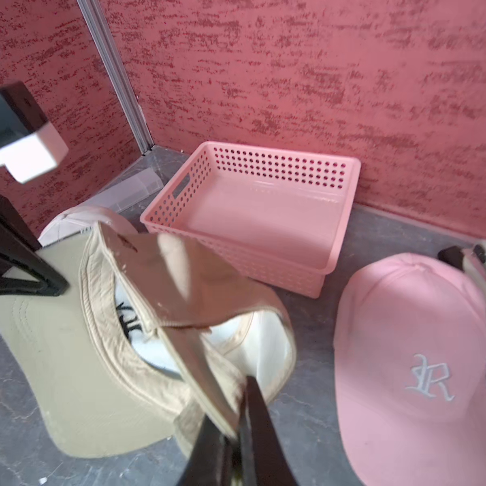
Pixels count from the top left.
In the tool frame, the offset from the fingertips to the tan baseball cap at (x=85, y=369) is 135 mm to the left, 122 mm down and 107 mm forward.
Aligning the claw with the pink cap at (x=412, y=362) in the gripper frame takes 185 mm to the right and 146 mm down.
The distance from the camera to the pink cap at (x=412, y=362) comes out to 283 mm.
